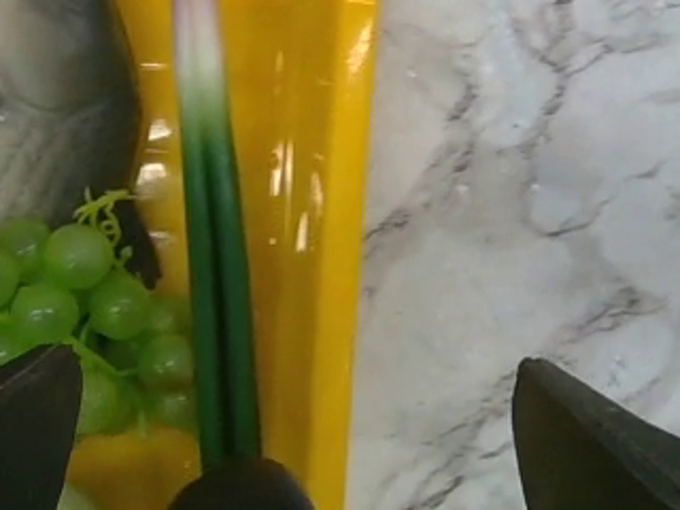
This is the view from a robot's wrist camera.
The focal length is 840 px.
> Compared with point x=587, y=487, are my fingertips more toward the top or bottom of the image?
Top.
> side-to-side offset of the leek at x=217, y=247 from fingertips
2.5cm left.
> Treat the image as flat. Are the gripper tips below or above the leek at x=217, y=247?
Below.
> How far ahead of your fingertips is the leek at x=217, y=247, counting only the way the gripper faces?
About 8.2cm.
